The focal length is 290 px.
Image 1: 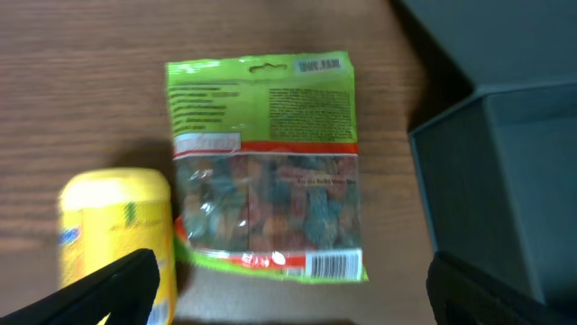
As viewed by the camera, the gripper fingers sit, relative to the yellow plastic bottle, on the right.
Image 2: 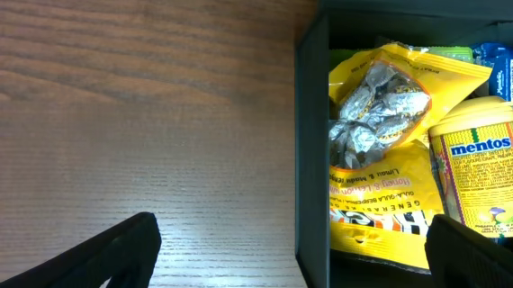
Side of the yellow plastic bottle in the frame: right.
